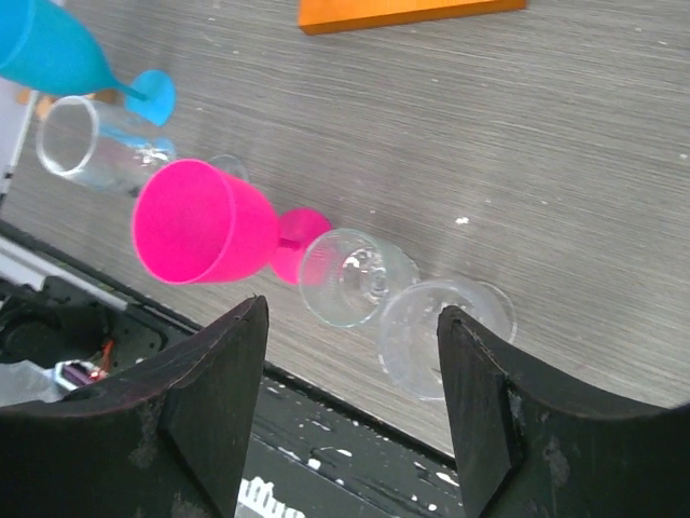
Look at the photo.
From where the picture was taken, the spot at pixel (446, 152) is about 41.1 centimeters away.
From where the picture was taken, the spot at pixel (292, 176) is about 46.9 centimeters away.
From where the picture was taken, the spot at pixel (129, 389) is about 7.8 centimeters away.
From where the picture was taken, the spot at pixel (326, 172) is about 45.6 centimeters away.
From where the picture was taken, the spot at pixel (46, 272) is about 59.2 centimeters away.
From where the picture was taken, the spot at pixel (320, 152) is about 45.9 centimeters away.
